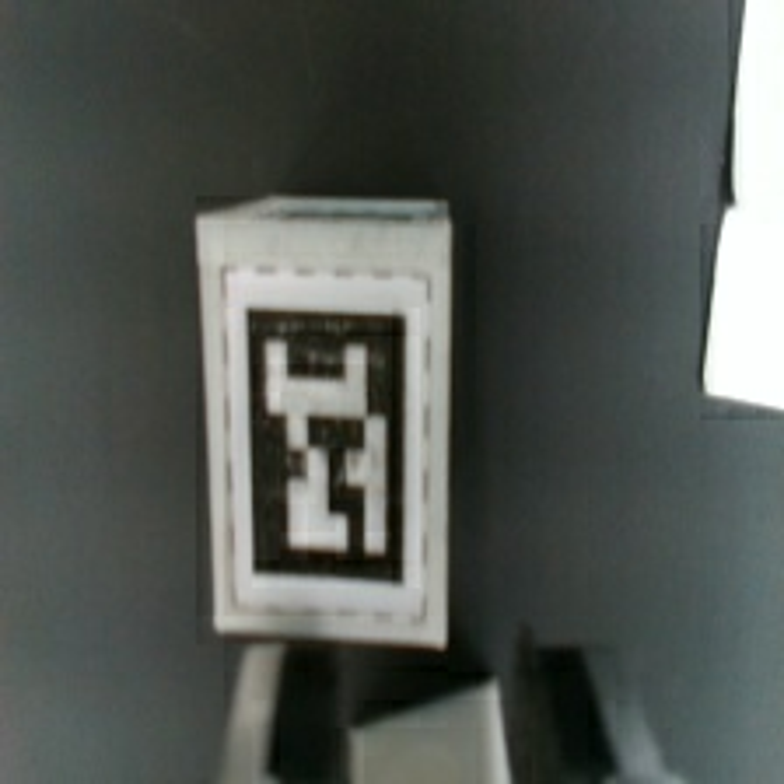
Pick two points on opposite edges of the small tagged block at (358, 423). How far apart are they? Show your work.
Real span ≈ 3.0 cm
Opposite edges: (208, 423), (446, 423)
Span in pixels = 446 − 208 = 238 px
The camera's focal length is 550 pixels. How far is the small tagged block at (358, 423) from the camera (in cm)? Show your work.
Depth = focal length × real span ÷ span in pixels = 550 × 3.0 ÷ 238 = 6.9 cm
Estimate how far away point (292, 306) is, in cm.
6.7
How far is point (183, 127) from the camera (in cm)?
9.5
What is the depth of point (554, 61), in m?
0.089
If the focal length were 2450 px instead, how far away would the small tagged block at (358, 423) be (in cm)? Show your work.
Depth = focal length × real span ÷ span in pixels = 2450 × 3.0 ÷ 238 = 30.9 cm
